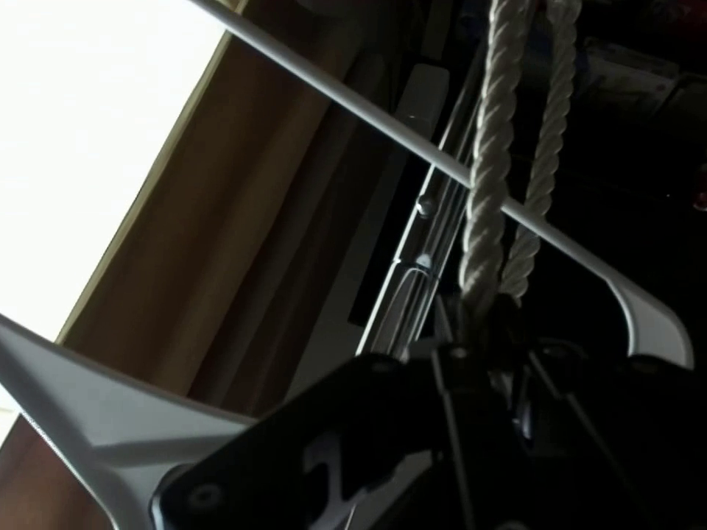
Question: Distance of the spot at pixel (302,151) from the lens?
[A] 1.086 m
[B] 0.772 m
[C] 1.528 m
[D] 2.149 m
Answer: A

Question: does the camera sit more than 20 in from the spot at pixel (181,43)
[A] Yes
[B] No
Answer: A

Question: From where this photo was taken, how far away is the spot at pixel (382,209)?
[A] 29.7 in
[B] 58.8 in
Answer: B

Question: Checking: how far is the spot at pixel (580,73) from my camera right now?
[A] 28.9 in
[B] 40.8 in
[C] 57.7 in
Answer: C

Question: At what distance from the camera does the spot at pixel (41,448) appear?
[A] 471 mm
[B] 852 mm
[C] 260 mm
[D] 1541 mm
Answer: B

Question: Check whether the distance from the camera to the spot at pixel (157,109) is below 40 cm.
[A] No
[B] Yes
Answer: A

